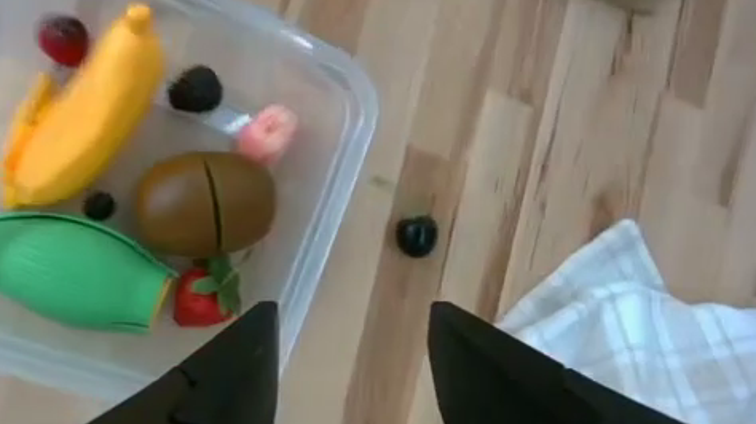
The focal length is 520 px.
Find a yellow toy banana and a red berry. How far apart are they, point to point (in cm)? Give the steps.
Yellow toy banana: at (77, 121), depth: about 22.1 cm
Red berry: at (63, 35), depth: about 23.4 cm
Gap across the image: about 4.4 cm
Depth gap = 23.4 - 22.1 = 1.3 cm
Total distance = sqrt(gap across the image^2 + depth gap^2) = sqrt(4.4^2 + 1.3^2) = 4.6 cm
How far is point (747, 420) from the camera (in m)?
0.318
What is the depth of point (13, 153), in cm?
22.3
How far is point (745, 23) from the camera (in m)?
0.380
